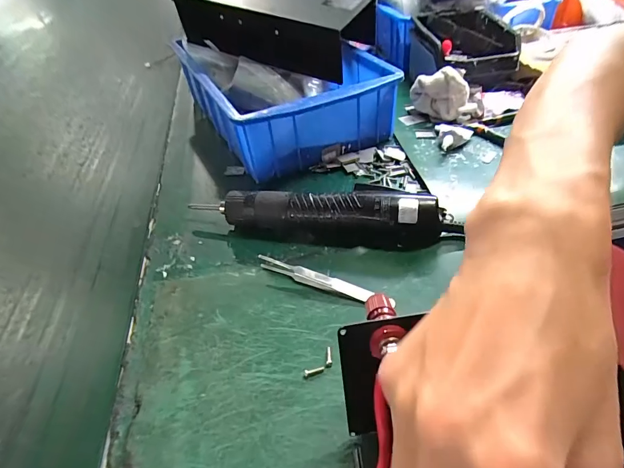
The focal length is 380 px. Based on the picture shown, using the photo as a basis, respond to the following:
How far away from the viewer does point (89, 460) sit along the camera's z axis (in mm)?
241

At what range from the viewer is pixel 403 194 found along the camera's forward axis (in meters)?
0.330

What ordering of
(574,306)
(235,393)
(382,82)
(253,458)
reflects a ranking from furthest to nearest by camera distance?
(382,82) > (235,393) > (253,458) > (574,306)

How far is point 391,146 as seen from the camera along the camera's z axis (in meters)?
0.451

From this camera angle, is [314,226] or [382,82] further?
[382,82]

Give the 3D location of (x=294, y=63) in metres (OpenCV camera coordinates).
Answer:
(-0.020, -0.206, 0.463)

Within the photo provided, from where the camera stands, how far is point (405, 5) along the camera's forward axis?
0.586 metres

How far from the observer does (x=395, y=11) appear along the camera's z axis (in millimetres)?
540

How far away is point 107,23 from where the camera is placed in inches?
52.24

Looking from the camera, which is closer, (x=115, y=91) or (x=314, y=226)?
(x=314, y=226)

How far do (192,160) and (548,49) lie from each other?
54.4cm

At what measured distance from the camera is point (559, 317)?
12.1 centimetres

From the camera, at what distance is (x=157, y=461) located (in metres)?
0.230

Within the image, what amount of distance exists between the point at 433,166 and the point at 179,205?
0.900 ft

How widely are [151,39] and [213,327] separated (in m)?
1.322

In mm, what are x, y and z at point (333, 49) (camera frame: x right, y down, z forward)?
(26, -206, 424)

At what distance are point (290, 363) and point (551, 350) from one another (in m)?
0.185

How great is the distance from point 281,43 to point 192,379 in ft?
1.193

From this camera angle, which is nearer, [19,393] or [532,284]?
[532,284]

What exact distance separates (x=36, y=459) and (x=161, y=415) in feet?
0.242

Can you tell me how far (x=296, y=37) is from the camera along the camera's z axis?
0.420 metres

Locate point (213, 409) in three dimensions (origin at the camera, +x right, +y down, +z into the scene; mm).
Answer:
(-62, 112, 249)

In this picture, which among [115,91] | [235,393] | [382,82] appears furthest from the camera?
[115,91]
